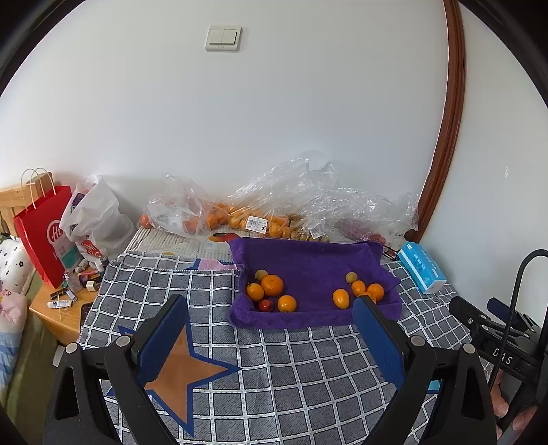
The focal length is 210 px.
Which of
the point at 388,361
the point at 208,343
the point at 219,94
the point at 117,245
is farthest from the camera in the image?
the point at 117,245

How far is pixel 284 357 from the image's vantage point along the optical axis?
0.285 m

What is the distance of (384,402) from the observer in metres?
0.214

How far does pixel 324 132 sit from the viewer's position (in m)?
0.525

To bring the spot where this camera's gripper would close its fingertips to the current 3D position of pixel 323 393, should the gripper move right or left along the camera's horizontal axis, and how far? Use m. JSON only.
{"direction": "right", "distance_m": 0.075}

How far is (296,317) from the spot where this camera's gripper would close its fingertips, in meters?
0.216

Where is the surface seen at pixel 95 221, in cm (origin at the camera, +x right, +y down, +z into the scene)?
(-45.9, -4.2, 41.3)

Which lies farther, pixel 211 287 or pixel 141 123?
pixel 141 123

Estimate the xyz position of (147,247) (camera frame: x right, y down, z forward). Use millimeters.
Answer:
(-284, 22, 428)

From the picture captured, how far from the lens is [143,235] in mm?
463

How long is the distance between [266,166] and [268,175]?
0.239 feet

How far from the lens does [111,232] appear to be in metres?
0.469

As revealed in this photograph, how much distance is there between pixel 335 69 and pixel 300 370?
68.7cm

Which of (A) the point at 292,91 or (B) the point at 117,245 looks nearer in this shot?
(A) the point at 292,91

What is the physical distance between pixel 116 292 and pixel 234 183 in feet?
1.372

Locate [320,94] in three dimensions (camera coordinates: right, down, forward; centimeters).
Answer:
(13.6, -38.9, 46.2)

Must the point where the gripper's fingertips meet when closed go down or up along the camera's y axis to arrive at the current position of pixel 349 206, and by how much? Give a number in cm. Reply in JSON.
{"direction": "up", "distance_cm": 11.4}

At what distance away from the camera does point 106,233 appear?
0.453 m

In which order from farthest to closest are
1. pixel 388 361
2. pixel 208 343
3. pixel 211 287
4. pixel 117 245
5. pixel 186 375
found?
pixel 117 245
pixel 211 287
pixel 208 343
pixel 186 375
pixel 388 361

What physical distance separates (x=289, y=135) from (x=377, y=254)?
15.85 inches

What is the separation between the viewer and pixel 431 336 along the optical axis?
0.319 metres

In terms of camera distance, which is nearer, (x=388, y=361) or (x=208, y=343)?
(x=388, y=361)

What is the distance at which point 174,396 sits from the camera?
7.68 inches

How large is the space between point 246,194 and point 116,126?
459 millimetres

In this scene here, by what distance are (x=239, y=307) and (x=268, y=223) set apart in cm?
27.2

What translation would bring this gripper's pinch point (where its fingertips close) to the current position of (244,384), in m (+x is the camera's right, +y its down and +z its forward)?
(-0.035, 0.164, 0.103)

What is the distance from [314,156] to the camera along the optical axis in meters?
0.563
